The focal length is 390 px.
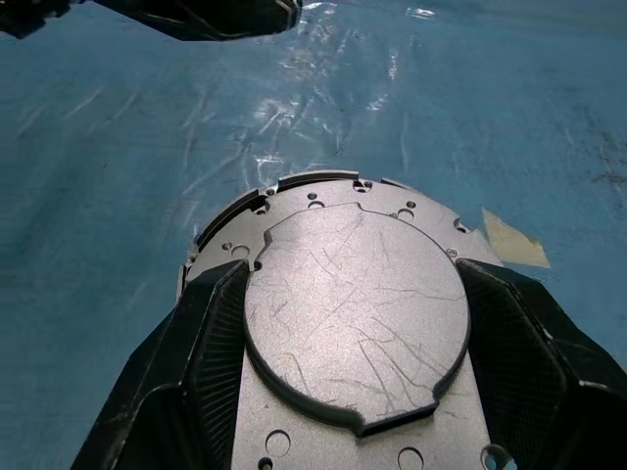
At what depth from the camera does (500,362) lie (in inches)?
3.08

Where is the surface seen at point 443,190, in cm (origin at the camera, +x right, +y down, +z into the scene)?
(6.3, -2.2, 18.1)

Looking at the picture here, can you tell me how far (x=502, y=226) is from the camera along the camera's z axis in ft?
0.563

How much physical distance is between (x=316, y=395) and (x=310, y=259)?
3.4cm

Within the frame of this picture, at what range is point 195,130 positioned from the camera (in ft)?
0.621

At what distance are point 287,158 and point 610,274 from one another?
0.489ft

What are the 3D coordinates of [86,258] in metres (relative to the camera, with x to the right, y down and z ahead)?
(-0.081, 0.008, 0.139)

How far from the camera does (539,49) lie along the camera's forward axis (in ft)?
0.919

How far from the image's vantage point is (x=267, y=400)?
7.9cm

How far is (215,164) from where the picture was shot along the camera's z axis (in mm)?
177

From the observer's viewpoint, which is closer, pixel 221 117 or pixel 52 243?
pixel 52 243

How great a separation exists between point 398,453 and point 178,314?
4.9 centimetres

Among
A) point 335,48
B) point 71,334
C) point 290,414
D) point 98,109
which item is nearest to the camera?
point 290,414

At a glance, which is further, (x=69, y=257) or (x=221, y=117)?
(x=221, y=117)

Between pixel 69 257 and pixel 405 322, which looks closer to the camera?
pixel 405 322

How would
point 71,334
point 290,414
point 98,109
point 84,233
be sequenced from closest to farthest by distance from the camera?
point 290,414 → point 71,334 → point 84,233 → point 98,109

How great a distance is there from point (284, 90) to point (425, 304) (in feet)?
0.540

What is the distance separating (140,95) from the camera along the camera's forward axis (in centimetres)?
20.2

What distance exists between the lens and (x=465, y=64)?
0.254 metres

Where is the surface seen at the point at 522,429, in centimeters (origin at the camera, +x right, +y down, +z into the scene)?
(3.9, 3.5, 6.9)

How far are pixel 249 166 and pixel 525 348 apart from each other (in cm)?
13.7

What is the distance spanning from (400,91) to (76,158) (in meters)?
0.174

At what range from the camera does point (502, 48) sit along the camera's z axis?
0.900 feet
